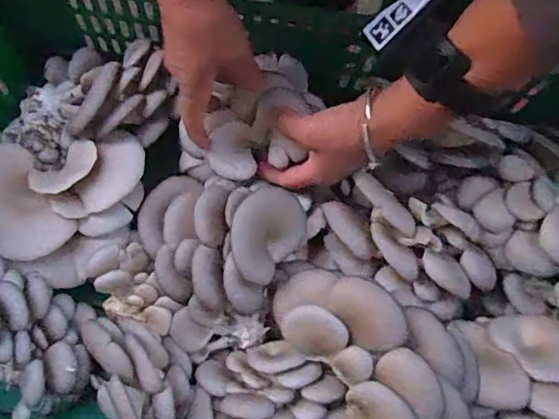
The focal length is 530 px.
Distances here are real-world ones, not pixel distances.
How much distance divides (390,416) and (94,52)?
426 mm

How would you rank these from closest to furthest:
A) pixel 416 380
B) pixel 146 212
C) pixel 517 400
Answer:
pixel 416 380 → pixel 517 400 → pixel 146 212

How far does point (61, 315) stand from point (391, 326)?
0.266 meters

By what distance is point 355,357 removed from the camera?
40.9 cm

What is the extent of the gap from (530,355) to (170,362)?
27.8cm

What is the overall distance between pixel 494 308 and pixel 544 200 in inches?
4.05

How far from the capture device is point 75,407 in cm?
44.4

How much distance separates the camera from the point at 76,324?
453mm

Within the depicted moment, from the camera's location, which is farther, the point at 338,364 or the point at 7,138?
the point at 7,138

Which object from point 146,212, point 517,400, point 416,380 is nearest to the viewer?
point 416,380

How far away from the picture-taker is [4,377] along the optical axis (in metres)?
0.418

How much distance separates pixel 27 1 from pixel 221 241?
32.7cm

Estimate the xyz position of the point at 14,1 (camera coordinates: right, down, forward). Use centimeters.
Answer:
(-26.6, -21.0, 48.2)

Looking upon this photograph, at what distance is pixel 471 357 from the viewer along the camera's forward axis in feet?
1.415

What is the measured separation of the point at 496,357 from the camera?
0.446m

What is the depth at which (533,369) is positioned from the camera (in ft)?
1.434

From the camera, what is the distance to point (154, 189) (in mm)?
492

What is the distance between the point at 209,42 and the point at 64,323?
0.266 meters

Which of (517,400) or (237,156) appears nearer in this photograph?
(517,400)

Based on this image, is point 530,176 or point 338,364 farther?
point 530,176

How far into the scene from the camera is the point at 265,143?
486 millimetres

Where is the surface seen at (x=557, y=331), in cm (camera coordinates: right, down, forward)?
(20.5, 9.2, 46.1)

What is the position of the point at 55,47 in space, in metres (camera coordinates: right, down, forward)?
(-0.260, -0.188, 0.567)
